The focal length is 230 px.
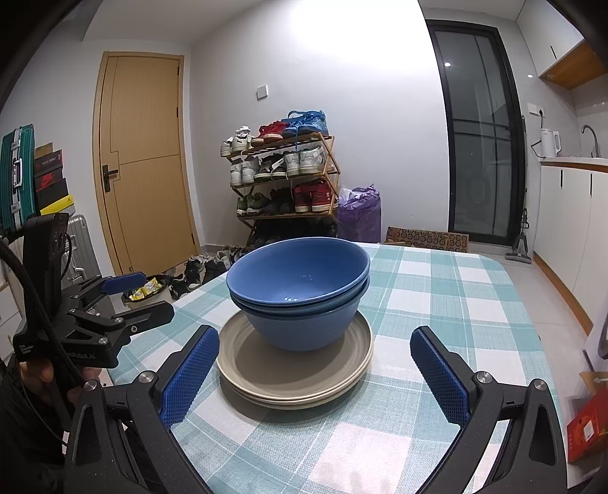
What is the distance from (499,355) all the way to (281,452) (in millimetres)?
299

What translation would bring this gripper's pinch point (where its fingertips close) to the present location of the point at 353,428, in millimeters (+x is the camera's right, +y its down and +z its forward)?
(37, 127, 57)

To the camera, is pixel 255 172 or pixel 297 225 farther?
pixel 297 225

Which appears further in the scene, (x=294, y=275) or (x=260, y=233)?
(x=260, y=233)

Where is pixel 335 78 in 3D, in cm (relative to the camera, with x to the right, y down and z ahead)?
(12.3, -113.0, 109.1)

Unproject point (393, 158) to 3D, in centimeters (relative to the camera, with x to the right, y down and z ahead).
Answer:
(43.7, -58.9, 116.7)

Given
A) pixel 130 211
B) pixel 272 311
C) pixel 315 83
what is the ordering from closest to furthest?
pixel 272 311
pixel 315 83
pixel 130 211

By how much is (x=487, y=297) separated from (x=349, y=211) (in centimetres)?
80.3

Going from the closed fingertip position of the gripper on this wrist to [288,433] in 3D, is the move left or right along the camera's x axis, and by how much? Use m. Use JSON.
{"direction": "left", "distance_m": 0.028}

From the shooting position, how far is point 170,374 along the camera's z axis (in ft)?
0.219

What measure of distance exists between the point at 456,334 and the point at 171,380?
1.163 ft

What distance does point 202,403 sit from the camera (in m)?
0.215

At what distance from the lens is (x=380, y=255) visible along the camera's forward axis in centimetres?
60.4

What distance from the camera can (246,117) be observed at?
147.8 centimetres

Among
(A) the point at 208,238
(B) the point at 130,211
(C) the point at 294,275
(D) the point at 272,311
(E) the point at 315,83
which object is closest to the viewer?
(D) the point at 272,311

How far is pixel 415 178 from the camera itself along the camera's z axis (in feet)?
3.795

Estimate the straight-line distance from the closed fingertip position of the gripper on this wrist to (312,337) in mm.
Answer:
107

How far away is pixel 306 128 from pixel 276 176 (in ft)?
1.018

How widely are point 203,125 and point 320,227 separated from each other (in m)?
1.511

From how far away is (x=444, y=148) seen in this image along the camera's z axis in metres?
1.015

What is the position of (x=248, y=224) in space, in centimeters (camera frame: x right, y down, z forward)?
(-47.3, -27.8, 159.8)

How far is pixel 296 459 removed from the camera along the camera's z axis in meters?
0.158

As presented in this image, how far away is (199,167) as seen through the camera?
1903mm

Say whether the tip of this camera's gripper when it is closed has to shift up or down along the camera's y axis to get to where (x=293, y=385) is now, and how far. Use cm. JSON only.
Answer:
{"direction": "down", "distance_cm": 9.8}

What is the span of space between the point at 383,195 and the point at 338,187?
0.280 meters

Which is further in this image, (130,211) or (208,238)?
(208,238)

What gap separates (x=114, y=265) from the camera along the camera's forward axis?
1369 mm
